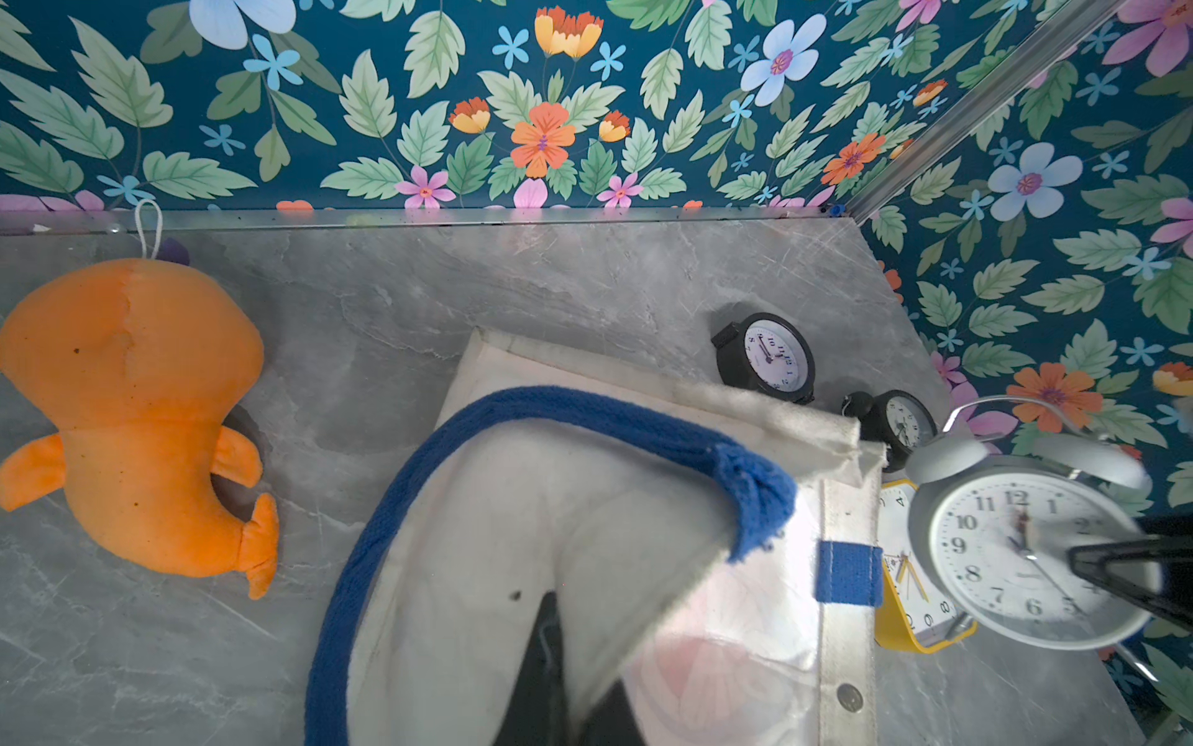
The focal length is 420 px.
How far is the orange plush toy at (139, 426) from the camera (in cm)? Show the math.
True size ≈ 18.4 cm
Edge pixels: (139, 258), (139, 564)
Size in pixels = 564 - 258 = 306 px
Depth = focal length · true size / size in pixels = 420 · 18.4 / 306 = 25.3 cm
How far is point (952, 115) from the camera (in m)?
0.584
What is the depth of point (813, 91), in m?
0.494
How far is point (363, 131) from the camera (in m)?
0.389
